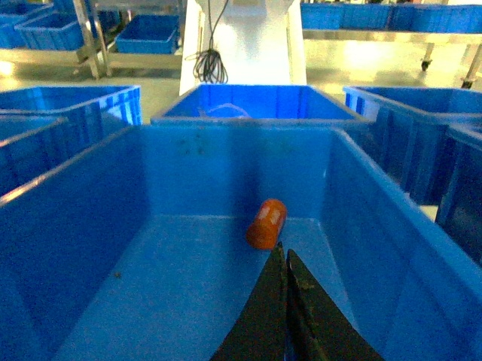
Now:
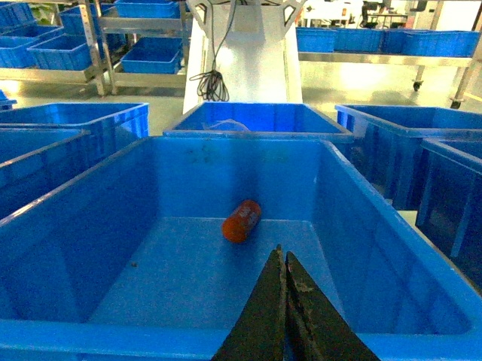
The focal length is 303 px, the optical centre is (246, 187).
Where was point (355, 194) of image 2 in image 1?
[379, 199]
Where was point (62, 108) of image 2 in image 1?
[46, 92]
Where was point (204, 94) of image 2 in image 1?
[201, 75]
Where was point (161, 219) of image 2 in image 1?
[151, 217]
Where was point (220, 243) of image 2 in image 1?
[216, 246]
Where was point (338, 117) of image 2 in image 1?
[346, 100]
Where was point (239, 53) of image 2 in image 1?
[239, 29]
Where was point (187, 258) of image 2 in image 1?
[178, 265]
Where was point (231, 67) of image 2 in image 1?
[230, 45]
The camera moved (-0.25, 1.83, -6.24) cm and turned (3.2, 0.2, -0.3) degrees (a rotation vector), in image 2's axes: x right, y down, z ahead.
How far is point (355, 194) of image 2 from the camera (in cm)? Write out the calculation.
Match in image 1: (379, 199)
Lens distortion: small
Corrected for the turn = (379, 199) rotated by (-3.2, -0.2, 0.3) degrees = (378, 217)
Shift in x = 378 − 355 = 23 px
Pixels from centre = 378 − 246 = 132 px
Depth = (focal length × move right − pixels from centre × move ahead) / shift = (303 × (-0.25) − 132 × (-6.24)) / 23 = (-75.75 − (-823.68)) / 23 = 747.93 / 23 = 32.5 cm
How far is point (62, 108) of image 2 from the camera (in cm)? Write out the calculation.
Match in image 1: (46, 92)
Lens distortion: small
Corrected for the turn = (46, 92) rotated by (-3.2, -0.2, 0.3) degrees = (48, 109)
Shift in x = 48 − 62 = -14 px
Pixels from centre = 48 − 246 = -198 px
Depth = (focal length × move right − pixels from centre × move ahead) / shift = (303 × (-0.25) − (-198) × (-6.24)) / (-14) = (-75.75 − 1235.52) / (-14) = -1311.27 / (-14) = 93.7 cm
